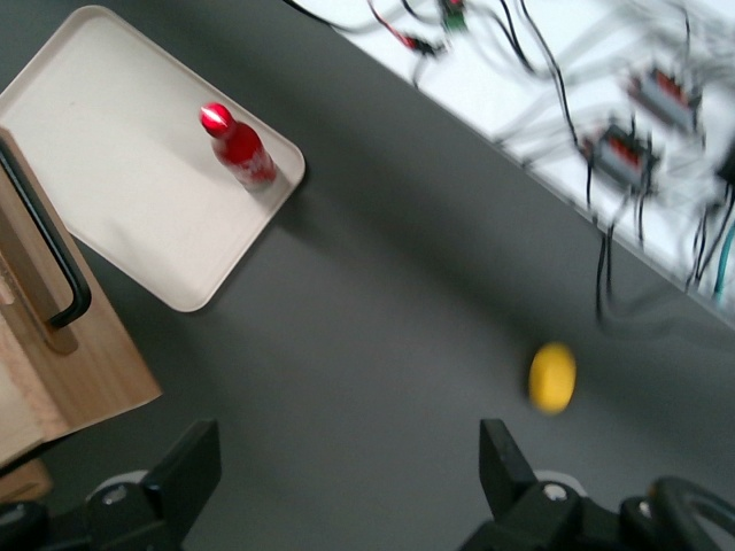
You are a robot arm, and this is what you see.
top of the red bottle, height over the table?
184 millimetres
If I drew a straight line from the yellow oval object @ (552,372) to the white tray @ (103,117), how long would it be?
687 millimetres
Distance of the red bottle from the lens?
464 millimetres
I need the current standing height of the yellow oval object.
47 millimetres
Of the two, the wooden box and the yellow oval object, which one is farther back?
The yellow oval object
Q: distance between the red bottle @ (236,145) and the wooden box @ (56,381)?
281 millimetres
